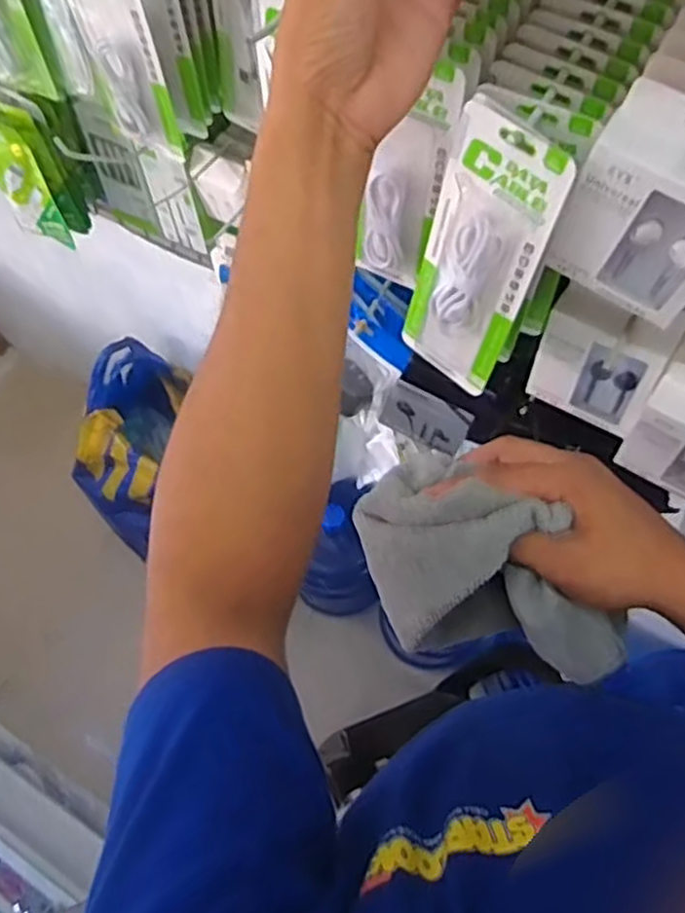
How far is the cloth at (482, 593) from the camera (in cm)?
45.1
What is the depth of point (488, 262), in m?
0.47
